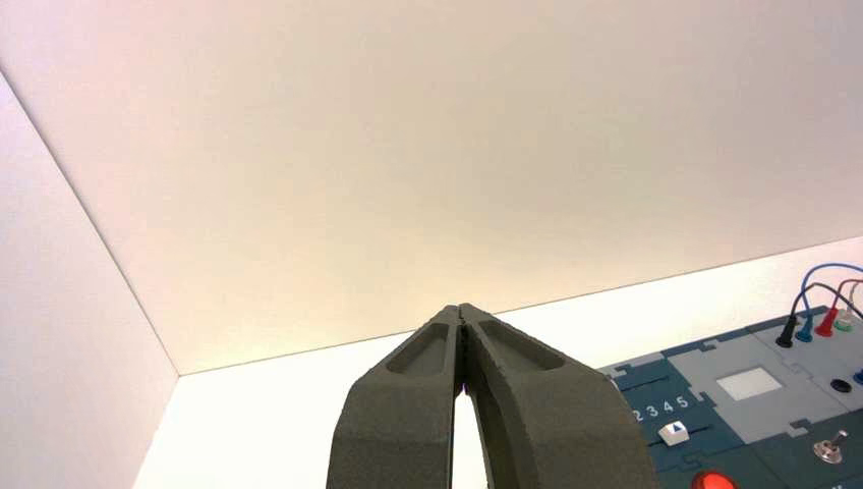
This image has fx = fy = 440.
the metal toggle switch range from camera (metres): 0.341
